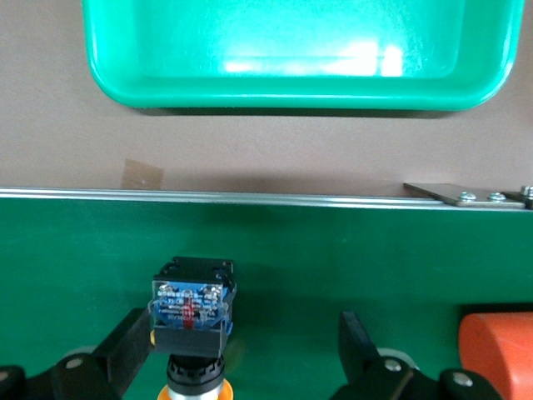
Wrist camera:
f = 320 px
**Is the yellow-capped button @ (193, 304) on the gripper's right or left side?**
Left.

